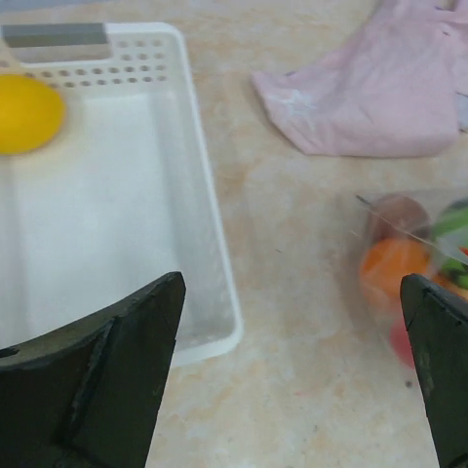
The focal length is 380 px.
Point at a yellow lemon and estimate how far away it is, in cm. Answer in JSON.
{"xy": [18, 109], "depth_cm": 32.7}
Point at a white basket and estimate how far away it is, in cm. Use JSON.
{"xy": [83, 218], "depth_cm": 36.1}
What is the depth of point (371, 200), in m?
0.44
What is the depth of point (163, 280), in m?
0.14
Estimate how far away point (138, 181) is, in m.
0.38
